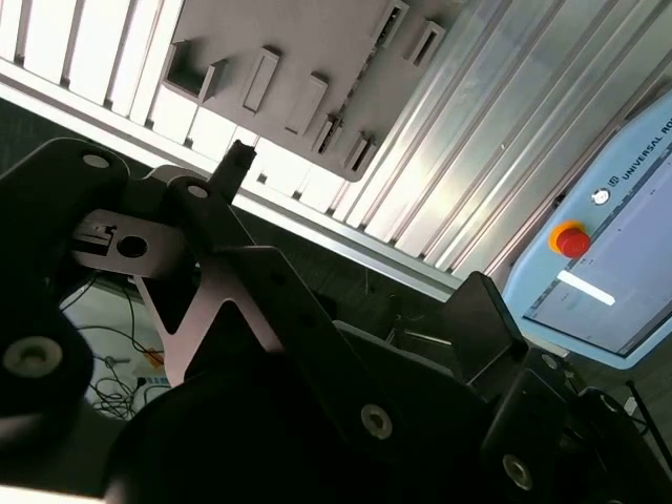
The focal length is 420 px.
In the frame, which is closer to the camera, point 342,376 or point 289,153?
point 342,376

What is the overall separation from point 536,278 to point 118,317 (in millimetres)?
1365

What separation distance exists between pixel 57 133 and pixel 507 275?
1.350 meters

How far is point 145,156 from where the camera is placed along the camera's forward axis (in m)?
0.417

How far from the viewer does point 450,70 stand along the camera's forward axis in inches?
14.88

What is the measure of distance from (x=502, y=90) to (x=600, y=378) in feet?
6.030

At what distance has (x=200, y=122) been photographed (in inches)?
15.81

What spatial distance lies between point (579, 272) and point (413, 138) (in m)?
0.236

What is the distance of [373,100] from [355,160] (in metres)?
0.057

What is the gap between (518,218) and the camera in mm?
454

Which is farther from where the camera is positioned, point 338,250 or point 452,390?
point 338,250

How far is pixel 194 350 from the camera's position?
90mm

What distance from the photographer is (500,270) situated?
485 millimetres

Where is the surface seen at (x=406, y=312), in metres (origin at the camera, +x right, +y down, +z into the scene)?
(0.271, 0.236, 1.562)

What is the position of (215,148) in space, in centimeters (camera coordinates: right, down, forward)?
(-11.9, -10.1, 41.5)

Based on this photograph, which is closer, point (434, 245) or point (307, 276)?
point (434, 245)

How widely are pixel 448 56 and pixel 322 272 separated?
3.743 ft

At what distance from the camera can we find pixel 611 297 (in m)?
0.469

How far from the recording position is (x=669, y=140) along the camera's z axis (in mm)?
375

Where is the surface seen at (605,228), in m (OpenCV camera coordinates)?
(0.278, -0.022, 0.423)

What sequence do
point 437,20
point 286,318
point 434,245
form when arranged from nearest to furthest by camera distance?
point 286,318
point 437,20
point 434,245

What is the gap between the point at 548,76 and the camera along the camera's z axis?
1.247 feet

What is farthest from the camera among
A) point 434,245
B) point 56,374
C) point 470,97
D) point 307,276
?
point 307,276
